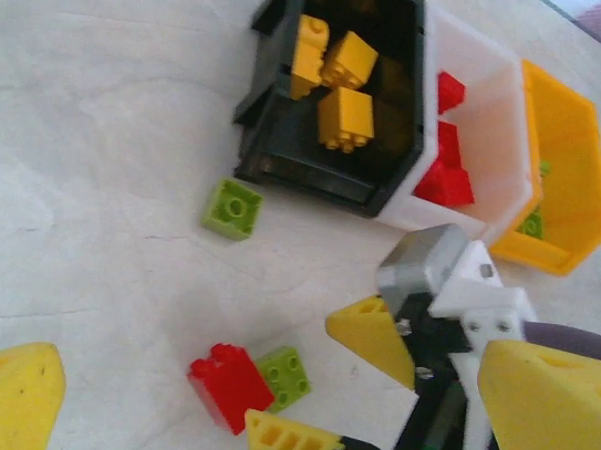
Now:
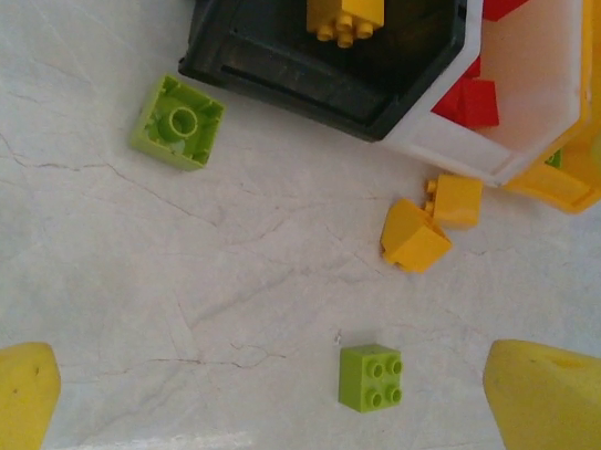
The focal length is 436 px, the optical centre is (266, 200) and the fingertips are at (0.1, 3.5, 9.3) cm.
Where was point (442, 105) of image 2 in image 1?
[419, 190]
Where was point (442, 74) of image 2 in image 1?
[412, 170]
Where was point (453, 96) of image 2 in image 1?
[429, 184]
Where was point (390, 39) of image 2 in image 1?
[379, 146]
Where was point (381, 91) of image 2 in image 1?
[372, 182]
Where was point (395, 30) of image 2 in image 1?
[382, 140]
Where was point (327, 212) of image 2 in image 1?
[341, 273]
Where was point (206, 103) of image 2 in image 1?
[250, 195]
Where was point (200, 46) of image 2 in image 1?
[247, 158]
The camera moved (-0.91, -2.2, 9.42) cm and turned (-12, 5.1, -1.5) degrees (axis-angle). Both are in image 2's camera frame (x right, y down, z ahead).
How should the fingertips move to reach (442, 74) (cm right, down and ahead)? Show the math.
In image 1: (412, 170)
Lens distortion: small
Without the rotation = (412, 170) rotated by (12, -5.1, 1.5) degrees = (376, 81)
Shift in x = 376 - 442 = -66 px
Pixels from centre = 376 - 266 = 110 px
Depth = (focal length * move right - pixels from centre * move ahead) / shift = (436 * (-0.91) - 110 * 9.42) / (-66) = (-396.76 - 1036.2) / (-66) = -1432.96 / (-66) = 21.7 cm
Right of the camera = (x - centre x) * depth / focal length = (442 - 266) * 21.7 / 436 = 8.8 cm
Down from the camera = (y - centre y) * depth / focal length = (74 - 200) * 21.7 / 436 = -6.3 cm
From the fingertips = (right, down, depth) - fingertips = (8.8, -6.3, 21.7) - (0.1, 3.5, 9.3) = (8.7, -9.8, 12.4) cm
Between the fingers? no
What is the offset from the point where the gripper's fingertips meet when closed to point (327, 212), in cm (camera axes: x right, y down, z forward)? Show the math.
In image 1: (341, 273)
Lens distortion: small
Without the rotation = (341, 273) rotated by (12, -5.1, 1.5) degrees = (300, 182)
Shift in y = 182 - 212 = -30 px
Pixels from centre = 182 - 200 = -18 px
Depth = (focal length * move down - pixels from centre * move ahead) / shift = (436 * (-2.2) - (-18) * 9.42) / (-30) = (-959.2 - (-169.56)) / (-30) = -789.64 / (-30) = 26.3 cm
Right of the camera = (x - centre x) * depth / focal length = (327 - 266) * 26.3 / 436 = 3.7 cm
Down from the camera = (y - centre y) * depth / focal length = (212 - 200) * 26.3 / 436 = 0.7 cm
From the fingertips = (right, down, depth) - fingertips = (3.7, 0.7, 26.3) - (0.1, 3.5, 9.3) = (3.6, -2.8, 17.0) cm
Between the fingers? no
